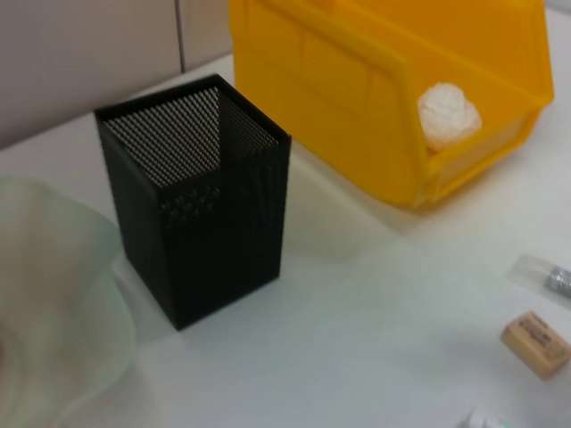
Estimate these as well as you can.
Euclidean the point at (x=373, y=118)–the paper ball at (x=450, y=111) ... 8.6 centimeters.
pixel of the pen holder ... (x=196, y=223)
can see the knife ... N.
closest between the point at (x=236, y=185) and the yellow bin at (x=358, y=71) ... The point at (x=236, y=185).
